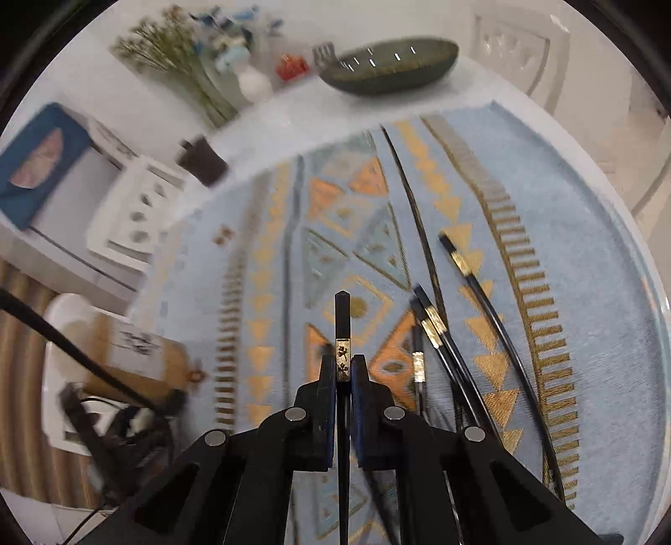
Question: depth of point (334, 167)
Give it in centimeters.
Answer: 29.5 centimetres.

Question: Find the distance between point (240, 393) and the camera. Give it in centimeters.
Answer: 21.3 centimetres.

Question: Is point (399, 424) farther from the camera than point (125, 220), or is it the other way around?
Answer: Point (125, 220).

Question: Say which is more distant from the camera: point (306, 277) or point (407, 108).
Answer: Point (407, 108).

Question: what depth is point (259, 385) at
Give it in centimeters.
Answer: 20.9 centimetres.

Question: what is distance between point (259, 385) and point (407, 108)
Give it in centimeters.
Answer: 41.0 centimetres.

